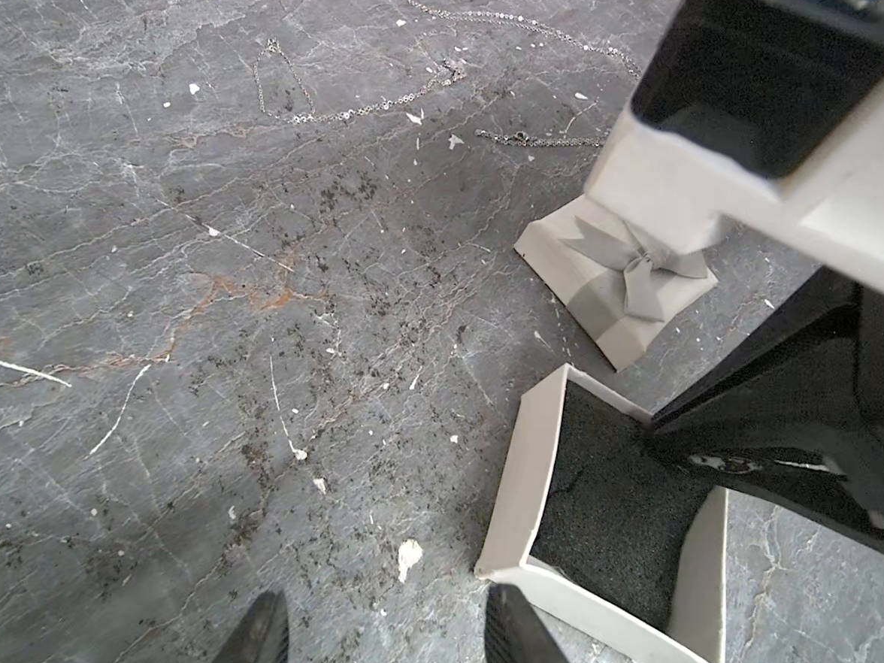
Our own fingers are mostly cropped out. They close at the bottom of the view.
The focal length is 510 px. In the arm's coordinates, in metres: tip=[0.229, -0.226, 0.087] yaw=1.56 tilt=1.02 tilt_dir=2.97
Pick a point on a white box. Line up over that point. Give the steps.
White box: pixel (687, 648)
Spot straight below the gripper: (327, 635)
Offset right in the image ≈ 0.113 m
Offset up in the image ≈ -0.004 m
Image right, in the arm's axes = (cos(yaw), sin(yaw)) = (cos(1.56), sin(1.56)) = (0.011, 1.000)
Image up, in the arm's axes = (-sin(yaw), cos(yaw)) = (-1.000, 0.011)
Move = offset right × image right + offset up × image up = 0.113 × (0.011, 1.000) + (-0.004) × (-1.000, 0.011) = (0.005, 0.113) m
New position = tip + move = (0.229, -0.226) + (0.005, 0.113) = (0.234, -0.113) m
Length of the move = √(0.005² + 0.113²) = 0.113 m
Lined up before the move (within 0.02 m)? 0.113 ≥ 0.02, so no
